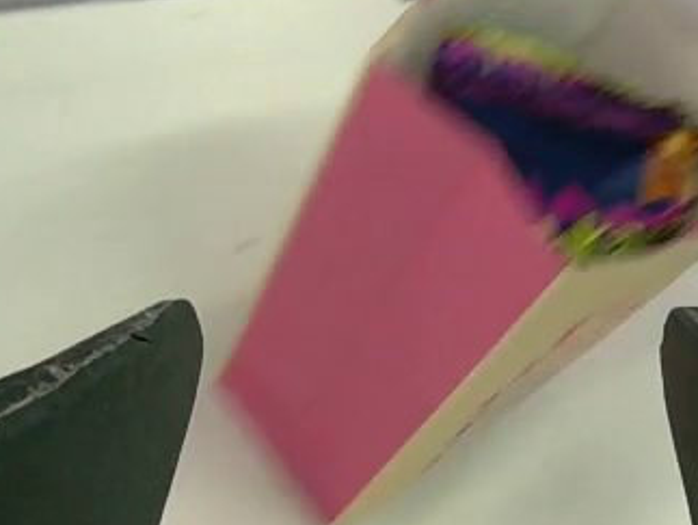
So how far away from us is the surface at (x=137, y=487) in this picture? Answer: approx. 130 mm
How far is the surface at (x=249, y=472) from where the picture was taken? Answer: approx. 492 mm
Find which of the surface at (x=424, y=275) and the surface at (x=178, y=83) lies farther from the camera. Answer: the surface at (x=178, y=83)
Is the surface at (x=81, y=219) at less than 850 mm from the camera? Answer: yes
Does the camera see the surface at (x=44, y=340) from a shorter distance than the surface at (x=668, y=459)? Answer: yes
